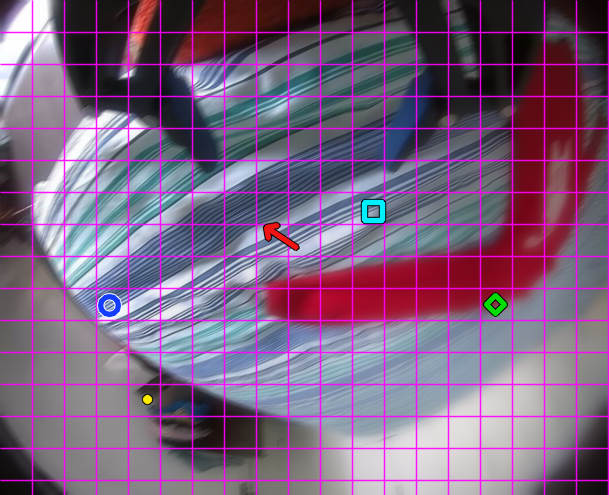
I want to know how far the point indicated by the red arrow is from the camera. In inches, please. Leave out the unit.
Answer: 8.4
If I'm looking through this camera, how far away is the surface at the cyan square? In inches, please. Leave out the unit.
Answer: 8.6
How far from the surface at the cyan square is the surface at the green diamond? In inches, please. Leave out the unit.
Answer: 15.2
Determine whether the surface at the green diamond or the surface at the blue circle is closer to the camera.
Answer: surface at the blue circle
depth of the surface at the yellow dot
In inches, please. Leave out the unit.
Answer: 41.8
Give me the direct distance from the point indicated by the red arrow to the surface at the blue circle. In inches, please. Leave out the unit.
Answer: 10.4
